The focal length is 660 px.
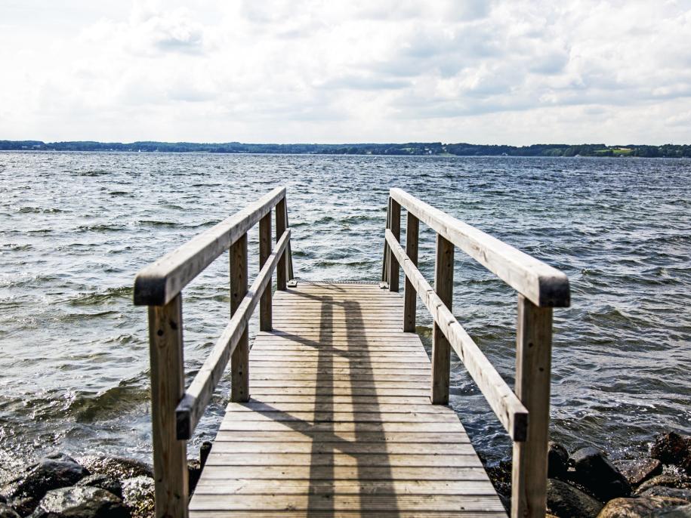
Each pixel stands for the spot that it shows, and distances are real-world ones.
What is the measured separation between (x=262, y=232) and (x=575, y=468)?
10.4 feet

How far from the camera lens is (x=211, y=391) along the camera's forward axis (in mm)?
2830

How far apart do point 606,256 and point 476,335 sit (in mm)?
9014

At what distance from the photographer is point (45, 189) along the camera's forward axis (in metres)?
41.2

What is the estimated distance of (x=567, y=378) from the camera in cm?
773

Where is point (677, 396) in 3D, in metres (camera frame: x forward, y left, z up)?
(7.29, -3.63, -1.50)

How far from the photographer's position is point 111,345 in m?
8.75

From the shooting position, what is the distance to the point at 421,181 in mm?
55971

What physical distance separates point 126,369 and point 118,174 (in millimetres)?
63828

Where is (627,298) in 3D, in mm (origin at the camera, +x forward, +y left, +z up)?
(11987, -5072, -714)

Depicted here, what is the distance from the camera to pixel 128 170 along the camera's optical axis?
77.7 metres

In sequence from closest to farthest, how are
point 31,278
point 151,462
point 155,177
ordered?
point 151,462, point 31,278, point 155,177

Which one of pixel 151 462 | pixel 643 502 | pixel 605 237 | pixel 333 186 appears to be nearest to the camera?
pixel 643 502

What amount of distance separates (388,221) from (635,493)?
3830 millimetres

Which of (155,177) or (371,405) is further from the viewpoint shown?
(155,177)

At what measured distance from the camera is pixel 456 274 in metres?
14.4

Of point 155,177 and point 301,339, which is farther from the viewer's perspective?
point 155,177

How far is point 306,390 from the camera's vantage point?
15.3 feet

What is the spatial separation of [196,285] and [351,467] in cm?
946

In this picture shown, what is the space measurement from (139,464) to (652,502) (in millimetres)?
3745

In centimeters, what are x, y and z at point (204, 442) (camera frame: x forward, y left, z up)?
(558, 119, -154)

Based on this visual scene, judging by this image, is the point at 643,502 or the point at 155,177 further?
the point at 155,177

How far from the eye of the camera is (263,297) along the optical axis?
5977 millimetres
